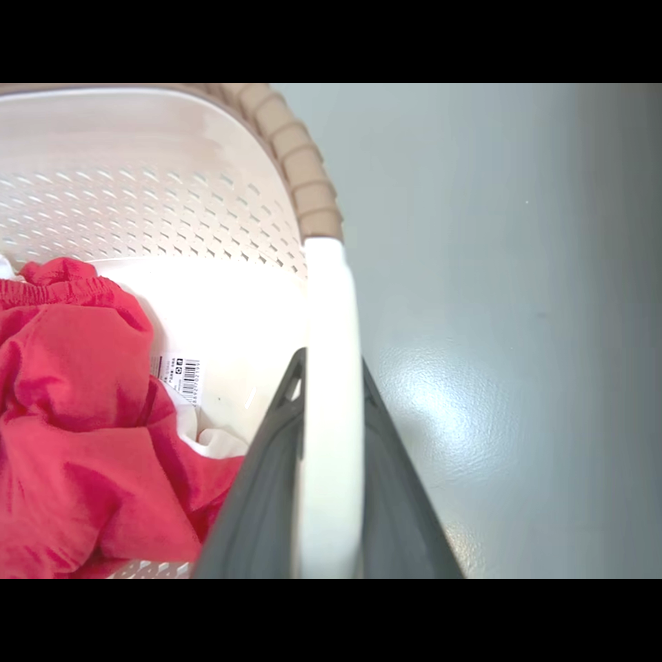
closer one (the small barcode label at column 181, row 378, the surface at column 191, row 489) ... the surface at column 191, row 489
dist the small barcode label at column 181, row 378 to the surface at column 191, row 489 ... 6.9cm
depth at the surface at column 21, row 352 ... 14.7cm
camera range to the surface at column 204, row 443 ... 19.0cm
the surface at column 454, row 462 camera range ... 19.9cm
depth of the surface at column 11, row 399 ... 14.8cm
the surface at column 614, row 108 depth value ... 21.0cm
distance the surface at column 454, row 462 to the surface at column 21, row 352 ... 23.2cm
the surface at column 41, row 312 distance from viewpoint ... 15.9cm
